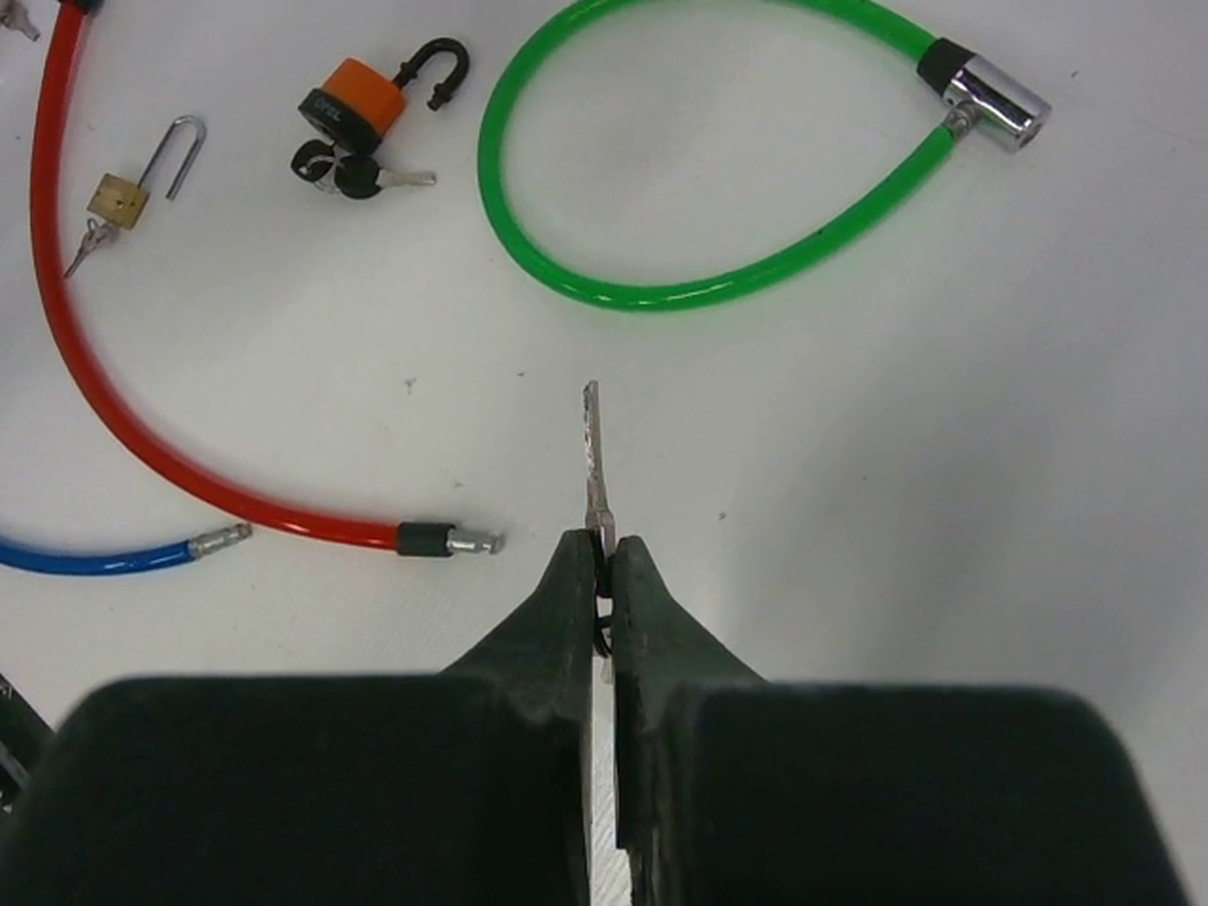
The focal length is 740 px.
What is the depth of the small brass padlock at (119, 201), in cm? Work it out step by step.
Real size ~ 3.1 cm
Edge pixels: (96, 190), (142, 213)
Size in the image = sqrt((142 - 96)**2 + (213 - 190)**2) = 51 px
Distance = focal length * real size / size in the image = 740 * 3.1 / 51 = 45.0 cm
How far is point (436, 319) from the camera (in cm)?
38.0
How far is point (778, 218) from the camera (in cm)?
34.2
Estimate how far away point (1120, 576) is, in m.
0.28
